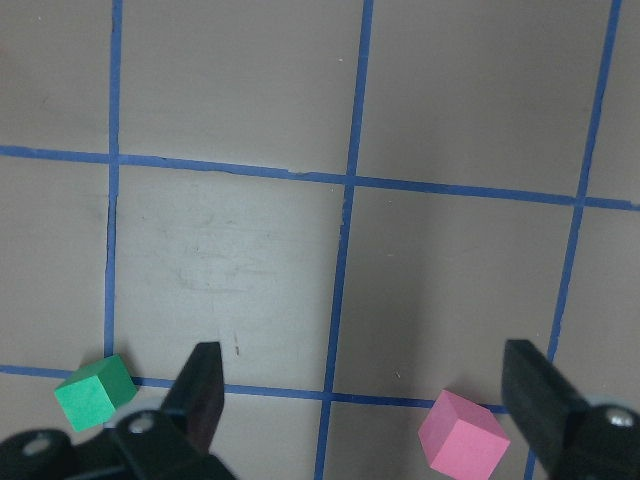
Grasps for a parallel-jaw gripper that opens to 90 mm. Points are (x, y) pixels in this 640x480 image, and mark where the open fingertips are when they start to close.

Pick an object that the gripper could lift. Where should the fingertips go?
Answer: [[78, 359], [117, 415]]

